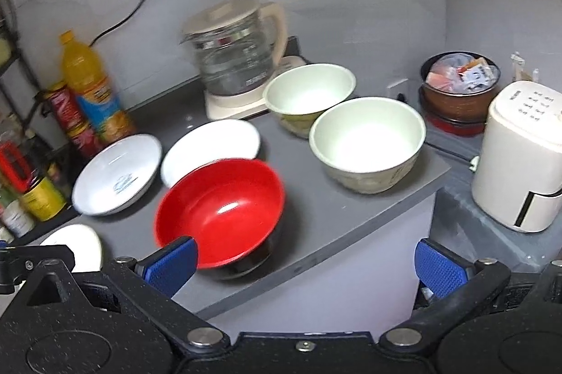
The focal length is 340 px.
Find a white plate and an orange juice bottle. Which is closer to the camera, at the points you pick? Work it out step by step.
White plate: at (228, 138), depth ≈ 57.5 cm
Orange juice bottle: at (83, 68), depth ≈ 51.1 cm
Compare the depths: 51.1 < 57.5
Answer: orange juice bottle
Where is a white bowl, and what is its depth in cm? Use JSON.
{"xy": [367, 142], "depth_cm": 49.3}
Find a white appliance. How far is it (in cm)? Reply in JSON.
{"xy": [535, 132], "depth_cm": 47.0}
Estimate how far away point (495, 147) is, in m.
0.552
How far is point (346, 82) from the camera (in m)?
0.550
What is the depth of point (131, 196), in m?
0.498
